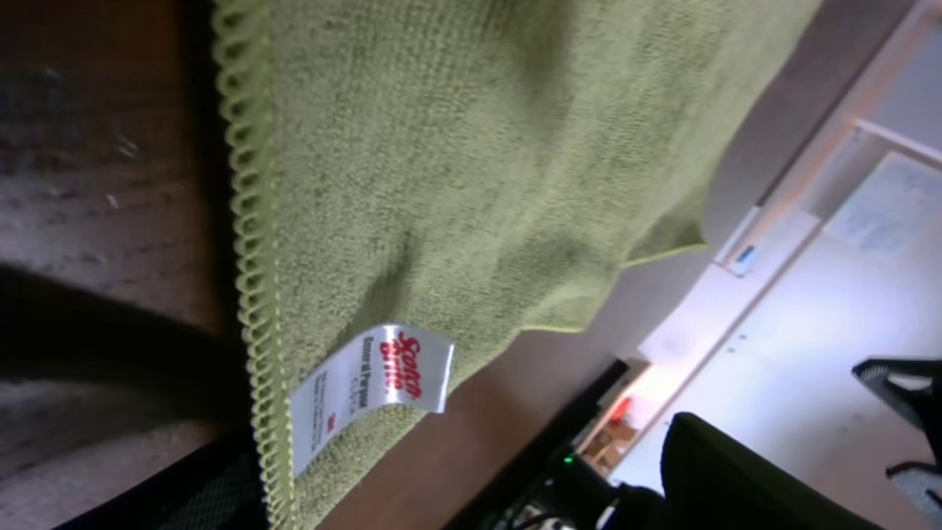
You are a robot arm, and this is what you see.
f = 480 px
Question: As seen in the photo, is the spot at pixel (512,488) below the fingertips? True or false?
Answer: true

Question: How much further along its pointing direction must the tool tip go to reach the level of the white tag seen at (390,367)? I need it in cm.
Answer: ~2.4 centimetres

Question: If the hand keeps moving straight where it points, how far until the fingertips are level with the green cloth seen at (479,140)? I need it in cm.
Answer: ~3.0 centimetres

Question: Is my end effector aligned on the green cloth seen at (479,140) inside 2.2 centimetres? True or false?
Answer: false

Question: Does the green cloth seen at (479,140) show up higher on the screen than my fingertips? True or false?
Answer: true

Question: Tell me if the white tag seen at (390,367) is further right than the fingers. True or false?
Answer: false

